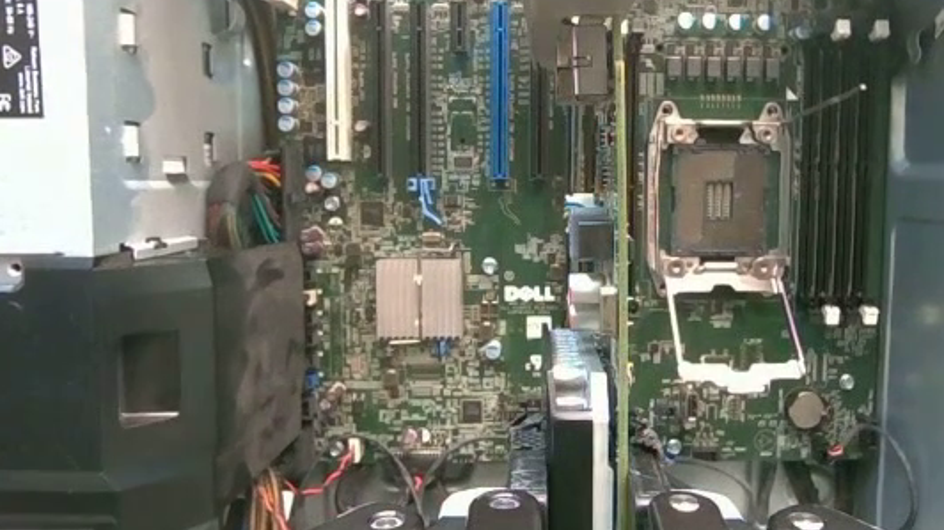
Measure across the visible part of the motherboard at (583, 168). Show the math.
Actual size: about 31.0 cm
Edge pixels: (284, 168), (881, 168)
Size in the image = 881 - 284 = 597 px
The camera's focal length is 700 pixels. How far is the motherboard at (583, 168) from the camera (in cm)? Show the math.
Distance = focal length * actual size / size in the image = 700 * 31.0 / 597 = 36.3 cm
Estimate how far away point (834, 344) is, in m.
0.380
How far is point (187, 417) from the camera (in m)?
0.246
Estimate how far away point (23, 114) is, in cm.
21.6
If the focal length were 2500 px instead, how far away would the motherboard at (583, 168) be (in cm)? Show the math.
Distance = focal length * actual size / size in the image = 2500 * 31.0 / 597 = 129.8 cm
